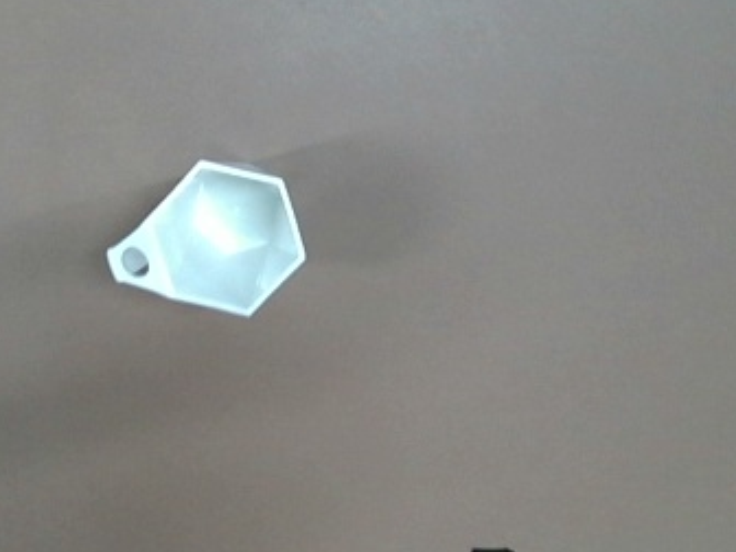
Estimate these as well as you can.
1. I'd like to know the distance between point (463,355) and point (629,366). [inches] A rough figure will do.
Roughly 4 in.
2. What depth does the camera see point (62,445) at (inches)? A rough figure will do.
Maybe 22 in.
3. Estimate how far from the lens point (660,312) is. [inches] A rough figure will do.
Around 23 in.
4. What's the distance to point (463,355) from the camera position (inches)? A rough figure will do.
It's roughly 23 in from the lens.
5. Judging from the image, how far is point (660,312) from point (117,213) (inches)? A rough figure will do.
Estimated: 14 in.
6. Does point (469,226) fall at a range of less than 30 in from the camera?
yes
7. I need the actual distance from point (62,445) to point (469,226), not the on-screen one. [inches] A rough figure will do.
~12 in
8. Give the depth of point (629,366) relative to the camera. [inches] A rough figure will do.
Looks like 23 in.
